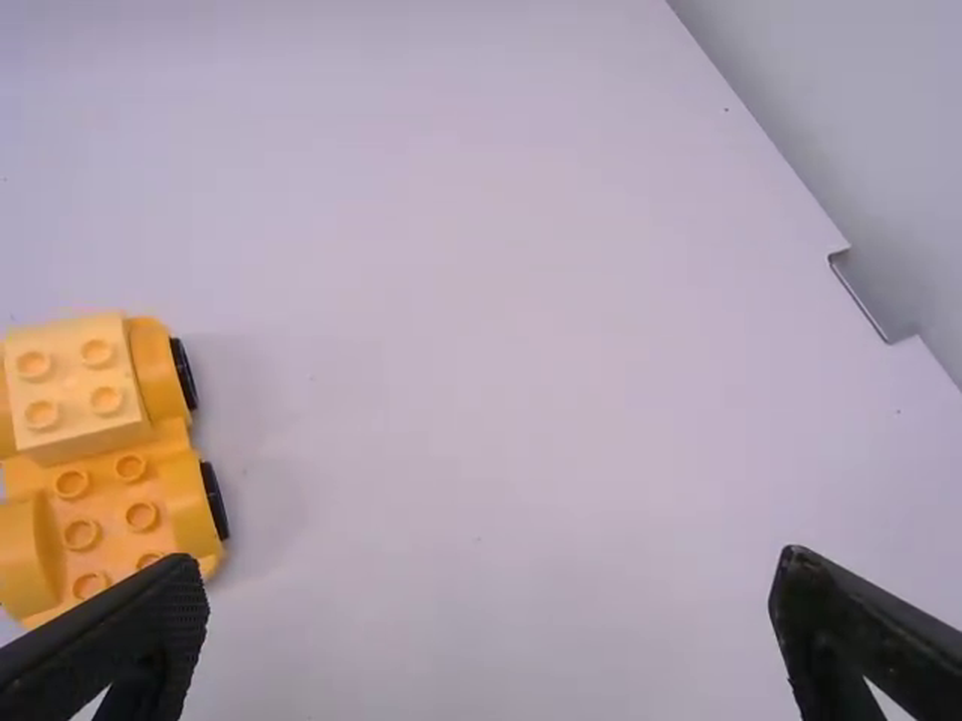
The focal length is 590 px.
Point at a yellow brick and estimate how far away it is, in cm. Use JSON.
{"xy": [71, 382], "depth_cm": 17.3}
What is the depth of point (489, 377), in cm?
25.8
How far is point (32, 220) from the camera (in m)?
0.232
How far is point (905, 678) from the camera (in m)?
0.066
